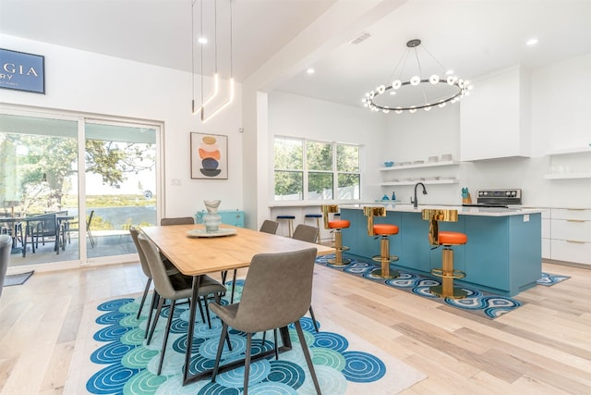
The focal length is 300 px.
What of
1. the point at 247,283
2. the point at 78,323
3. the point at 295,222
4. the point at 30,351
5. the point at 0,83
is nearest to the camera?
the point at 247,283

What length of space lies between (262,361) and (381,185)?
6451 millimetres

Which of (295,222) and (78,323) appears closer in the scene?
(78,323)

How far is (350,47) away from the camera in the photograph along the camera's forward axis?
14.0 ft

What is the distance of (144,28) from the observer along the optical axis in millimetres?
3834

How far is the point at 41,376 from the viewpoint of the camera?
1797 mm

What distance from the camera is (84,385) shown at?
1709mm

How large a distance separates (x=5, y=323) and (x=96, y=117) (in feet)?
10.5

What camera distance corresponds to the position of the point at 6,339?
7.47ft

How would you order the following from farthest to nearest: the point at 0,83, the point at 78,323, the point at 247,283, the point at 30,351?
1. the point at 0,83
2. the point at 78,323
3. the point at 30,351
4. the point at 247,283

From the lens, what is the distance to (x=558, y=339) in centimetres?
220

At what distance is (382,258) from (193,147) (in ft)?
12.1

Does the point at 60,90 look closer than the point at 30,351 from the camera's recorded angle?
No

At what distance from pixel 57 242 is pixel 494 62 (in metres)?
7.44

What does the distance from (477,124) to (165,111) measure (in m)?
5.60

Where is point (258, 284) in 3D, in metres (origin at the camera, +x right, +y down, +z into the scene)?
(-0.18, 0.41, 1.40)

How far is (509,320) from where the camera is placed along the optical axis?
8.29 feet

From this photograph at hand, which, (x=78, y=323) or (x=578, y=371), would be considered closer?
(x=578, y=371)

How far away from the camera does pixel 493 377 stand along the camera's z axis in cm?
175

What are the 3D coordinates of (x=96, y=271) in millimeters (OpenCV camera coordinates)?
(-2916, 1083, 4328)

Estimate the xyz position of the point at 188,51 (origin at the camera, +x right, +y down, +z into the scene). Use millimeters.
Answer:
(-1611, -2204, 4461)

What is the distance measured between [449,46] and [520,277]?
3223 mm

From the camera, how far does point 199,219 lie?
5.16 metres
